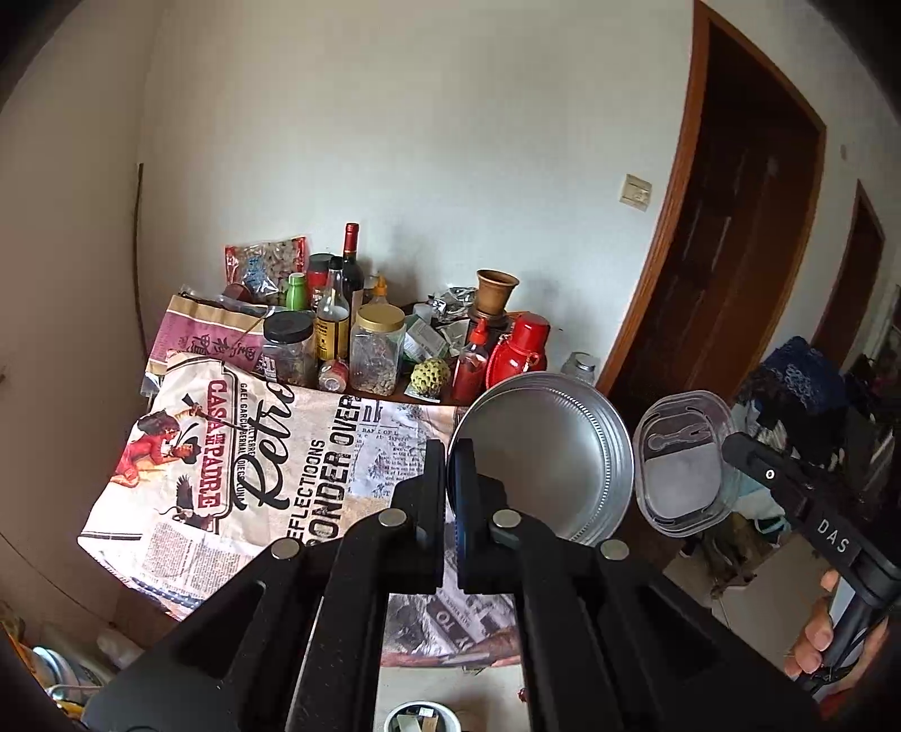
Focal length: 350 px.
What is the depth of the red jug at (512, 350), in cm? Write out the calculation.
Real size ≈ 9.4 cm
Endpoints: (494, 349), (544, 353)
Apparent size = √((544 − 494)² + (353 − 349)²) = 50 px
Depth = focal length × real size ÷ apparent size = 350 × 9.4 ÷ 50 = 65.8 cm
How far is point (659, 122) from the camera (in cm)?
63.1
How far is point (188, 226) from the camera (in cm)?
69.9
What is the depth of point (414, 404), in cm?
65.1
